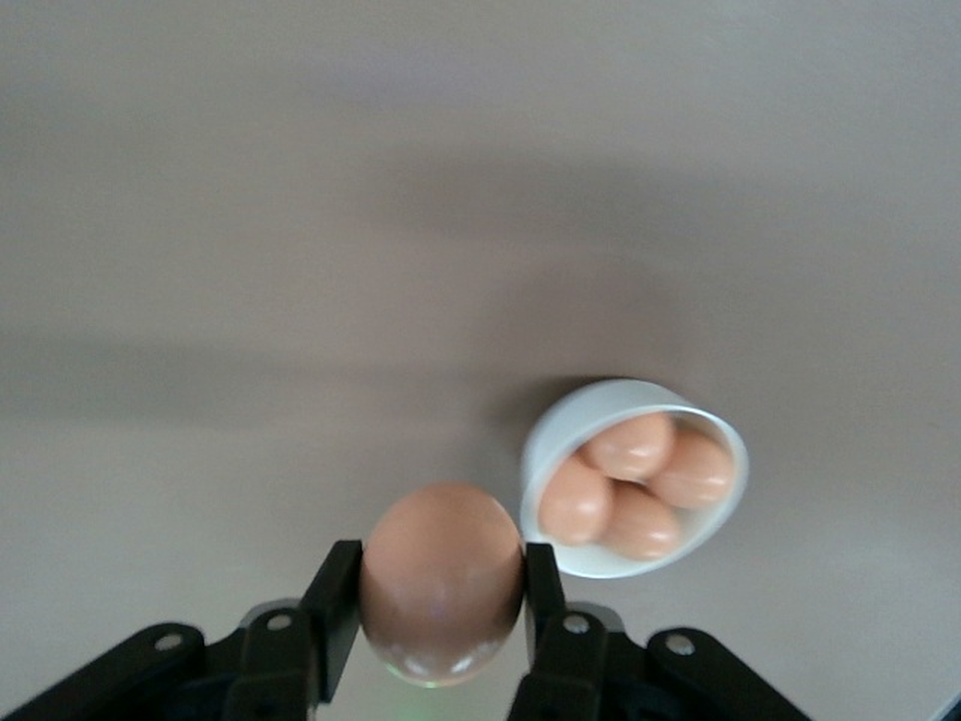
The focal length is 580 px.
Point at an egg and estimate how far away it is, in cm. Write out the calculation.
Pixel: (442, 567)
Edge pixels: (440, 482), (440, 685)
Span in pixels = 685 - 482 = 203 px
True span ≈ 4.7 cm
Depth = focal length · true span / span in pixels = 580 · 4.7 / 203 = 13.4 cm
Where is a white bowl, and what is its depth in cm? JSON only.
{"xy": [592, 409], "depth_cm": 29.2}
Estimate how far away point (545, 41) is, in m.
0.231
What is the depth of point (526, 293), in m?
0.285
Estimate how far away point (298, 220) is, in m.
0.249
